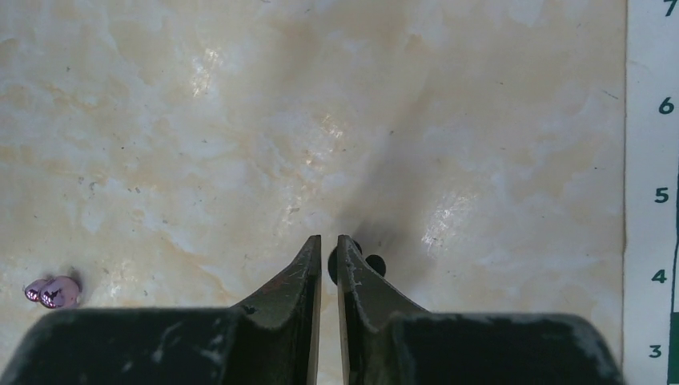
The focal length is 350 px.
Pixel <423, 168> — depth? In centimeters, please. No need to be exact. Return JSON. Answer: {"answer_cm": 16}
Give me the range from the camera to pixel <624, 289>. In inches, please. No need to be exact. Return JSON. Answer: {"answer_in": 6}
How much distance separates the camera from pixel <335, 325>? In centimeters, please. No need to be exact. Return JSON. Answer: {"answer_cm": 18}
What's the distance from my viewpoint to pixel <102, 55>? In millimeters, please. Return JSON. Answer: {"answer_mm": 173}
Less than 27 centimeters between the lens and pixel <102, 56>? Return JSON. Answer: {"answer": true}
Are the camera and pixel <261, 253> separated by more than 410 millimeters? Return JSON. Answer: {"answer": false}
